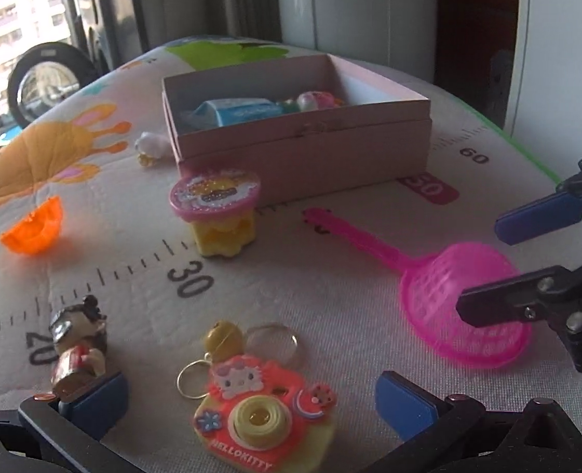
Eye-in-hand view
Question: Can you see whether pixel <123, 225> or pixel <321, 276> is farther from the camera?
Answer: pixel <123, 225>

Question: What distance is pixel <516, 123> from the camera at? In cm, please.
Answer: 57.5

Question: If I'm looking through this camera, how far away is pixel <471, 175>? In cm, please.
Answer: 32.0

